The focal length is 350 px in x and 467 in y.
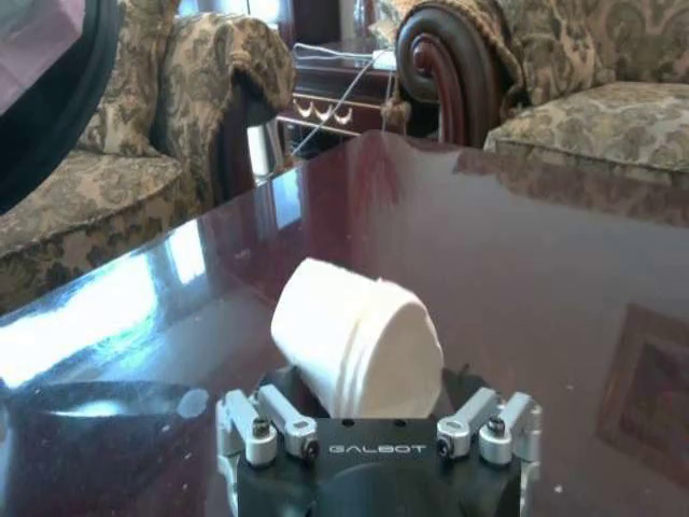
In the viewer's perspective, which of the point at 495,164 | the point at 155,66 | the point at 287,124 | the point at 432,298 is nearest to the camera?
the point at 432,298

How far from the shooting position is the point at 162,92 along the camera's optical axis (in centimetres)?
91.8

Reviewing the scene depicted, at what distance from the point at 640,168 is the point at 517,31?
1.451 feet

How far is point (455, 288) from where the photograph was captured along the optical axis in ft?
1.079

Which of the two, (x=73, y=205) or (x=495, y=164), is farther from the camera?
(x=73, y=205)

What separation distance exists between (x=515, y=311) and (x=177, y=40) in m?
0.967

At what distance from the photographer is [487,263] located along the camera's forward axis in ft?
1.169

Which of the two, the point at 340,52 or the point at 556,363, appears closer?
the point at 556,363

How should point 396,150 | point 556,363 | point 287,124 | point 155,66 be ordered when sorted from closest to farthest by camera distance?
1. point 556,363
2. point 396,150
3. point 155,66
4. point 287,124

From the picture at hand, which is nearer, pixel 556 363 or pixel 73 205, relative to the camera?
pixel 556 363

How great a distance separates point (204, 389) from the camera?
25.5cm

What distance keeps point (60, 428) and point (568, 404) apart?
0.343 m

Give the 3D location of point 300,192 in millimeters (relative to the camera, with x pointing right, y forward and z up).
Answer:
(-70, 509, 78)

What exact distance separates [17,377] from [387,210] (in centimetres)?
37.7

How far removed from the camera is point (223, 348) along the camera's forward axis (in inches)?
11.23

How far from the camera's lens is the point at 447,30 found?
978 millimetres

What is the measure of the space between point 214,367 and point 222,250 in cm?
15.2

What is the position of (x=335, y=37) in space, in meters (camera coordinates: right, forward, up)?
(-0.089, 2.281, 1.110)

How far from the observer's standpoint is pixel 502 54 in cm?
96.3

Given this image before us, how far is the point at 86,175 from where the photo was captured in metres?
0.793

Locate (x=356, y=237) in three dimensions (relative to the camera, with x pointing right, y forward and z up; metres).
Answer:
(0.009, 0.405, 0.023)

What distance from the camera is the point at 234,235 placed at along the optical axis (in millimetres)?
423

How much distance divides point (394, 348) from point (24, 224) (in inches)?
31.51
